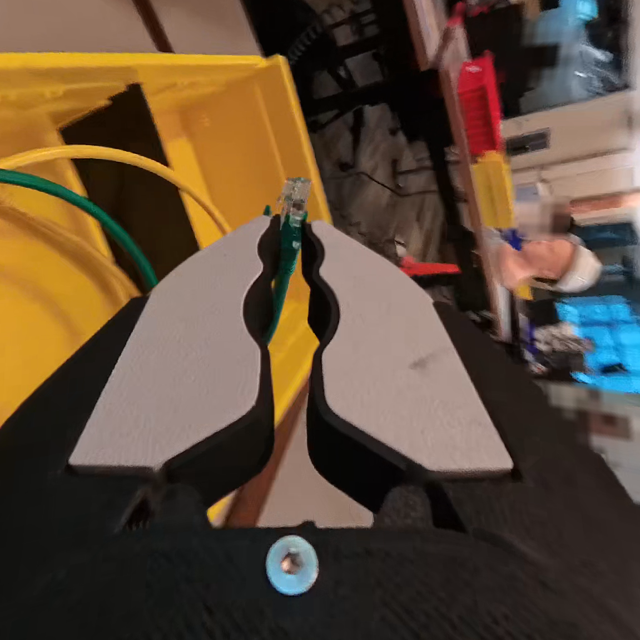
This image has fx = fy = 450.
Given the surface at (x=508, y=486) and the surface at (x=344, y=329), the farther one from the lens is the surface at (x=344, y=329).
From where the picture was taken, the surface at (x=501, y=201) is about 168.0 centimetres away.
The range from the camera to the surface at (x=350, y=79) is 229.3 centimetres.
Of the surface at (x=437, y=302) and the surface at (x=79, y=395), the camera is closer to the surface at (x=79, y=395).
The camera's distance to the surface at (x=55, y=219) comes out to 25.5 centimetres.
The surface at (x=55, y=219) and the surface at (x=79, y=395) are 23.0 centimetres apart.
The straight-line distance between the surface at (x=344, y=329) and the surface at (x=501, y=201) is 178.9 centimetres.
